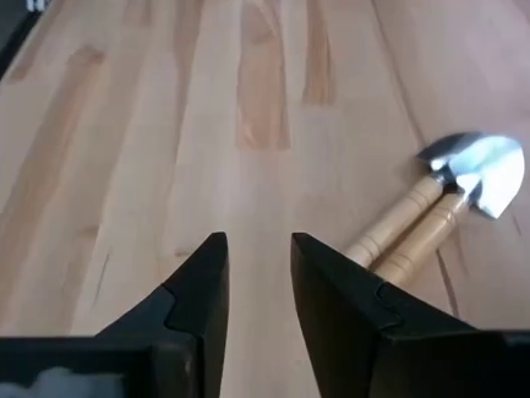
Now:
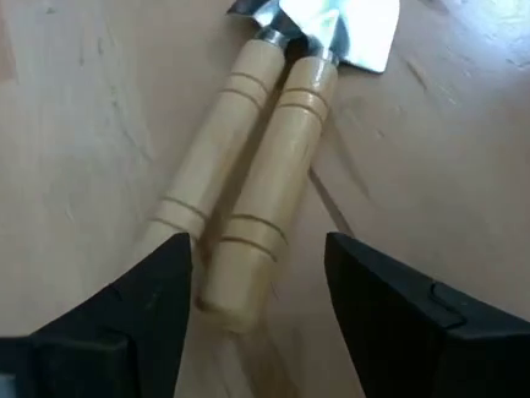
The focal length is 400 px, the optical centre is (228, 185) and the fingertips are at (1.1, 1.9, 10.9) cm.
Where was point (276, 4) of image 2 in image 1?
[445, 160]
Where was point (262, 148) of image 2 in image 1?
[417, 230]
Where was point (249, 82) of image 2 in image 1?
[420, 197]
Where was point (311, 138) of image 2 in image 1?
[443, 235]
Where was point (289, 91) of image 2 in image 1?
[439, 208]
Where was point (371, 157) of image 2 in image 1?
[475, 258]
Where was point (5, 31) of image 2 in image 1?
[287, 120]
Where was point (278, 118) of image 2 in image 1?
[429, 219]
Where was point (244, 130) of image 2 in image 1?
[410, 219]
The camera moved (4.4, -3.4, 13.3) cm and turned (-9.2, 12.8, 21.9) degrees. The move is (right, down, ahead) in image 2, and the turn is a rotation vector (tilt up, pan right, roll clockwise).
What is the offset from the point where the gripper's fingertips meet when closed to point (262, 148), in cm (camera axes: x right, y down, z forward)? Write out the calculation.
Same point in image 1: (417, 230)
Lens distortion: small
Without the rotation = (417, 230) rotated by (9.2, -12.8, -21.9) degrees = (310, 113)
Disparity in x = 310 - 262 = 48 px
Pixels from centre = 310 - 228 = 82 px
Depth = (focal length * move right - pixels from centre * move ahead) / disparity = (400 * 4.4 - 82 * 13.3) / 48 = (1760 - 1090.6) / 48 = 669.4 / 48 = 13.9 cm
Right of the camera = (x - centre x) * depth / focal length = (262 - 228) * 13.9 / 400 = 1.2 cm
Down from the camera = (y - centre y) * depth / focal length = (148 - 185) * 13.9 / 400 = -1.3 cm
Offset = (right, down, depth) - fingertips = (1.2, -1.3, 13.9) - (1.1, 1.9, 10.9) = (0.1, -3.2, 3.0) cm
If I closed now, would that point be between the fingertips? no
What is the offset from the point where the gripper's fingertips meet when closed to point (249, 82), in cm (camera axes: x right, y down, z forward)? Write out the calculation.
Same point in image 1: (420, 197)
Lens distortion: small
Without the rotation = (420, 197) rotated by (9.2, -12.8, -21.9) degrees = (303, 83)
Disparity in x = 303 - 249 = 54 px
Pixels from centre = 303 - 228 = 75 px
Depth = (focal length * move right - pixels from centre * move ahead) / disparity = (400 * 4.4 - 75 * 13.3) / 54 = (1760 - 997.5) / 54 = 762.5 / 54 = 14.1 cm
Right of the camera = (x - centre x) * depth / focal length = (249 - 228) * 14.1 / 400 = 0.7 cm
Down from the camera = (y - centre y) * depth / focal length = (82 - 185) * 14.1 / 400 = -3.6 cm
Offset = (right, down, depth) - fingertips = (0.7, -3.6, 14.1) - (1.1, 1.9, 10.9) = (-0.4, -5.5, 3.2) cm
If I closed now, would that point be between the fingertips? no
